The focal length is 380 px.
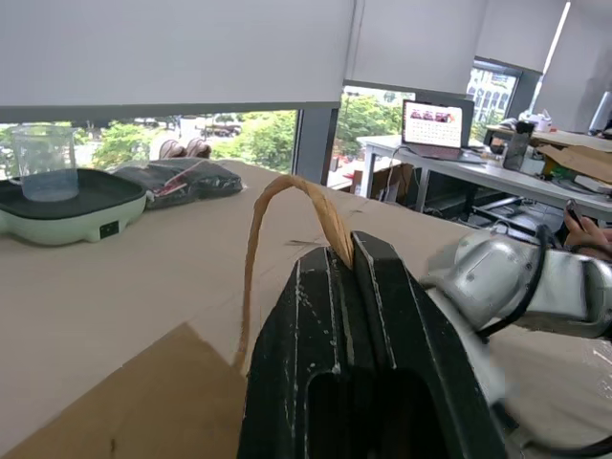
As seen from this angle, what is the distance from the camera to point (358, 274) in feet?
0.25

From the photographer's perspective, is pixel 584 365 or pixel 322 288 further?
pixel 584 365

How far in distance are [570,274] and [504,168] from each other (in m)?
1.32

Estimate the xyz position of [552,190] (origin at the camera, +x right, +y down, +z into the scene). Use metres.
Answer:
(0.795, -0.127, 1.209)

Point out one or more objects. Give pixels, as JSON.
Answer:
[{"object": "loop handle", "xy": [286, 225]}]

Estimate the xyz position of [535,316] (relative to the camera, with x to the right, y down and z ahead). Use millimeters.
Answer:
(163, 61, 265)

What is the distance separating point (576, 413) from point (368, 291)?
1.127 ft

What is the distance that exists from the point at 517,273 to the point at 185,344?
0.26 m

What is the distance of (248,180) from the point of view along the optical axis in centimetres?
75.9

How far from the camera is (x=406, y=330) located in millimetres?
62

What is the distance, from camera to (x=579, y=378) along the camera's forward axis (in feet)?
1.12

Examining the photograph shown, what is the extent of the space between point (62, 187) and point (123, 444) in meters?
0.39

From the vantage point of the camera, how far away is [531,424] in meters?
0.29

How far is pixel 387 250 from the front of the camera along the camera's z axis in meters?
0.08

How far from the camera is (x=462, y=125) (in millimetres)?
1652

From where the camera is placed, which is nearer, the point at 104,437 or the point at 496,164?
the point at 104,437

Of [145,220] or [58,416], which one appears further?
[145,220]

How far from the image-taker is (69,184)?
20.04 inches
